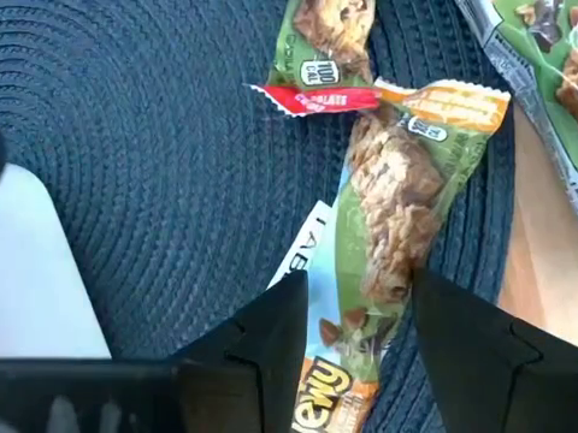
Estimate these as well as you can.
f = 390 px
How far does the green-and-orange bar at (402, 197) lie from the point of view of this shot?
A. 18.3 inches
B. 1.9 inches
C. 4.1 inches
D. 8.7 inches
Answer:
C. 4.1 inches
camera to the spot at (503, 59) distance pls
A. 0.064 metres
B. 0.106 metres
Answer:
B. 0.106 metres
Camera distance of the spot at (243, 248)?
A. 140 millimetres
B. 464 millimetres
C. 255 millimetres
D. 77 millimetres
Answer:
A. 140 millimetres
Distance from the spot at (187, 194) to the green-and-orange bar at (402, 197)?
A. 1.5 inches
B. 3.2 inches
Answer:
B. 3.2 inches
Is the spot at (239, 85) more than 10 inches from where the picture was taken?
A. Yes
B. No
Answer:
B. No
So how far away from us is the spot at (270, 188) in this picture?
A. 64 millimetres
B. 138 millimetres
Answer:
B. 138 millimetres
